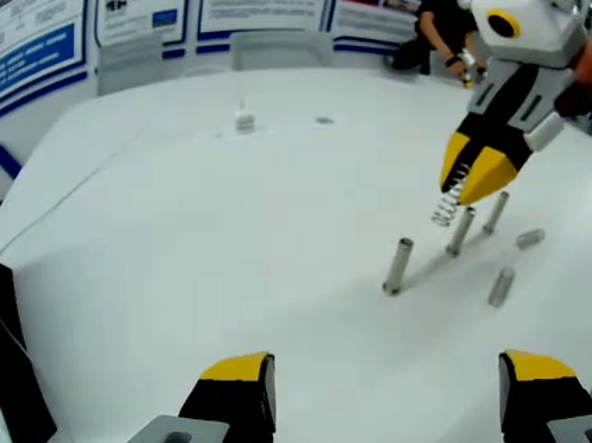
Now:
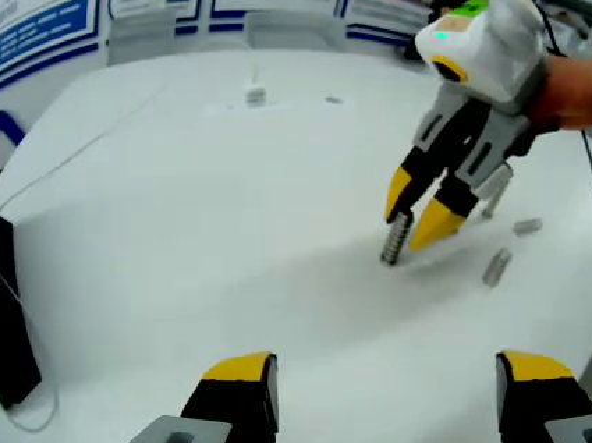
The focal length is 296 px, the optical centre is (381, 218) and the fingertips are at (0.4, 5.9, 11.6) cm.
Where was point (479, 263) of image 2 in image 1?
[484, 283]
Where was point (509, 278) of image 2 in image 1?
[515, 295]
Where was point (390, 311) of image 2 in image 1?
[398, 340]
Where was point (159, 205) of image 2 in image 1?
[157, 245]
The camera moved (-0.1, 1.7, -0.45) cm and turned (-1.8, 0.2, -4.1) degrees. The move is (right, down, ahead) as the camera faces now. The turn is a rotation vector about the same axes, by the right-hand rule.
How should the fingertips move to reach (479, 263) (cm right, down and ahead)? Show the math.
Match in image 1: (484, 283)
Lens distortion: too large to triangulate
Estimated depth: about 29.8 cm
Right of the camera: about 10.4 cm
Down from the camera: about 4.8 cm
From the fingertips = (right, down, depth) - fingertips = (10.4, 4.8, 29.8) - (0.4, 5.9, 11.6) = (10.0, -1.1, 18.2) cm
Would closing now pinch that exact spot? no
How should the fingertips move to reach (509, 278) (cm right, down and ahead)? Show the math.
Match in image 1: (515, 295)
Lens distortion: too large to triangulate
Estimated depth: about 29.1 cm
Right of the camera: about 13.6 cm
Down from the camera: about 6.4 cm
From the fingertips = (right, down, depth) - fingertips = (13.6, 6.4, 29.1) - (0.4, 5.9, 11.6) = (13.2, 0.5, 17.5) cm
Would closing now pinch that exact spot? no
